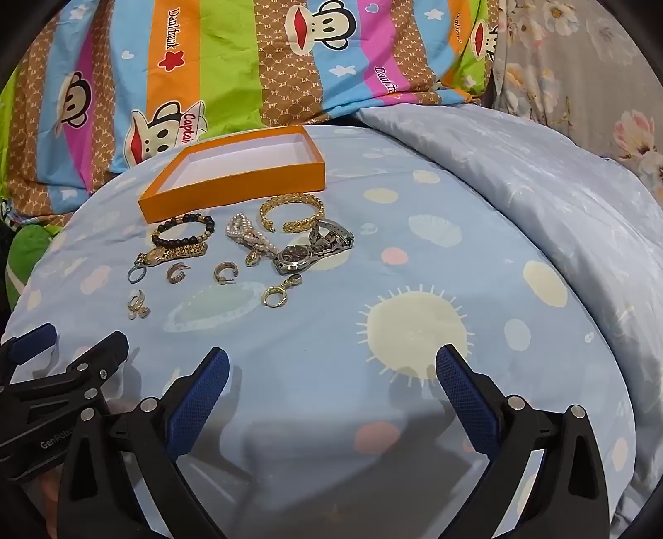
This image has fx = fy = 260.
distance from camera to the point at (x=343, y=89)? Report lengths in millimetres. Use a full sentence.
The picture puts the point at (x=343, y=89) at a depth of 487 millimeters.

Given the point at (x=377, y=165) and the point at (x=170, y=192), return the one closer to the camera. Use a full sentence.
For the point at (x=377, y=165) versus the point at (x=170, y=192), closer to the camera is the point at (x=170, y=192).

Estimate depth: the point at (x=282, y=219). Report lengths in millimetres. Use a full sentence.
The z-distance from the camera to the point at (x=282, y=219) is 219 millimeters.

Camera distance of the point at (x=432, y=333)? Report lengths in millimetres. Use a full sentence.
In camera coordinates, the point at (x=432, y=333) has a depth of 140 millimeters.

Of the two, the point at (x=264, y=312) and the point at (x=470, y=389), which is closest to the camera? Use a full sentence.
The nearer to the camera, of the point at (x=264, y=312) and the point at (x=470, y=389), is the point at (x=470, y=389).

